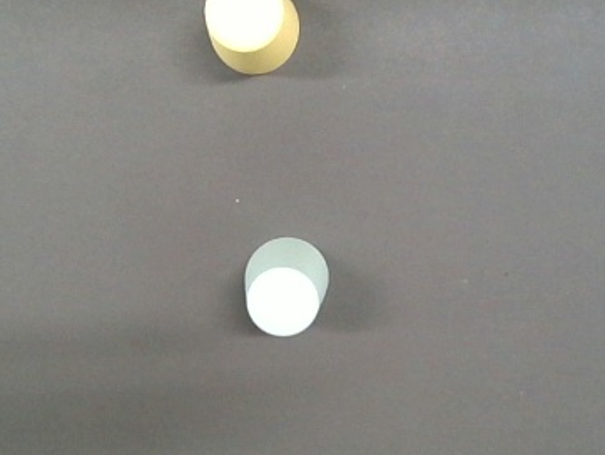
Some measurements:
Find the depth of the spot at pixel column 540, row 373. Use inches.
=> 23.7 in
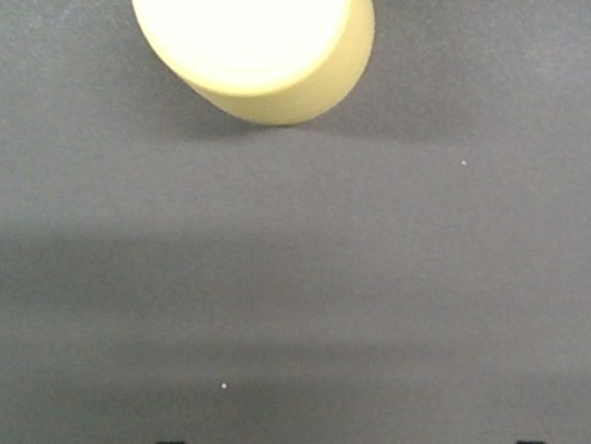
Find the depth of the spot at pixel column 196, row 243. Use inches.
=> 10.8 in
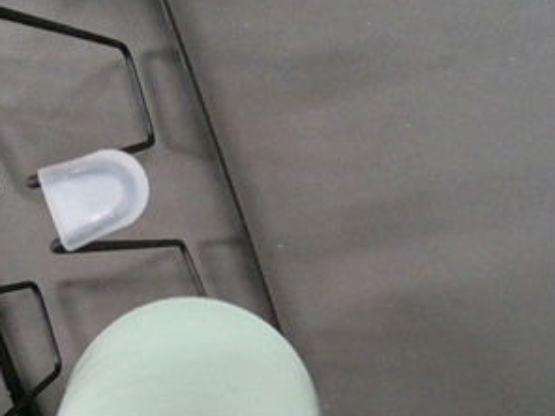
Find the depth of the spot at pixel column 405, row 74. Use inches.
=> 12.4 in
